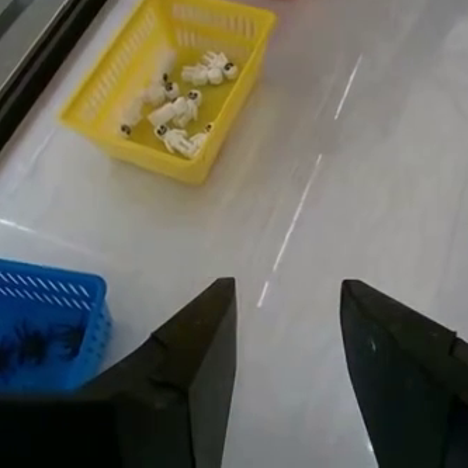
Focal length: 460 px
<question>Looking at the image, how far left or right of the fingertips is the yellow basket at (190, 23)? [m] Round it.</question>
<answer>0.06 meters left</answer>
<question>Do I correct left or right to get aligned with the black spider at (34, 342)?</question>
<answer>left</answer>
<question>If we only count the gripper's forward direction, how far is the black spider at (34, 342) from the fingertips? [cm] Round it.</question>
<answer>around 17 centimeters</answer>
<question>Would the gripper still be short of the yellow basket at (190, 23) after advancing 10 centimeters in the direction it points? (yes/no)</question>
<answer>yes</answer>
